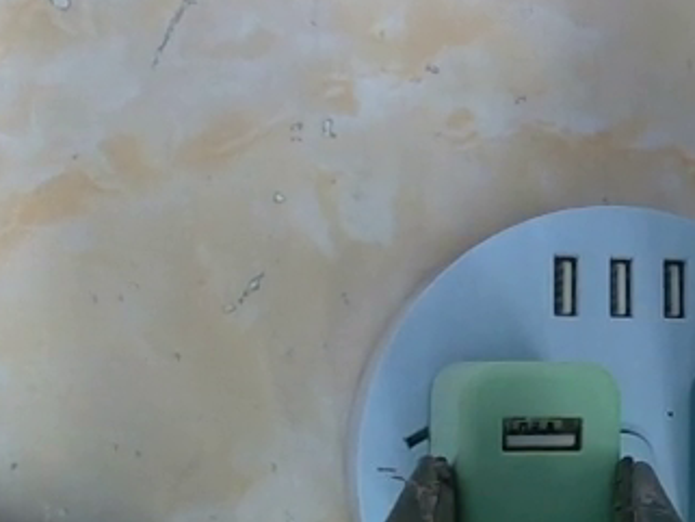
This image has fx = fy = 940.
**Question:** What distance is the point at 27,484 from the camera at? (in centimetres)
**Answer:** It's 19.7 cm away.

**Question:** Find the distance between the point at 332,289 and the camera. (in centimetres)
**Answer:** Somewhere near 21.1 cm.

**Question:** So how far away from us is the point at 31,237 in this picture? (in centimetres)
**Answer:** Looks like 20.2 cm.

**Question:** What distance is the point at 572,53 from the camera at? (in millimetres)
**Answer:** Around 228 mm.

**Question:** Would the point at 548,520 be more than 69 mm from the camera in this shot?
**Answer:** Yes

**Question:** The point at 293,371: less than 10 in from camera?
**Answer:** Yes

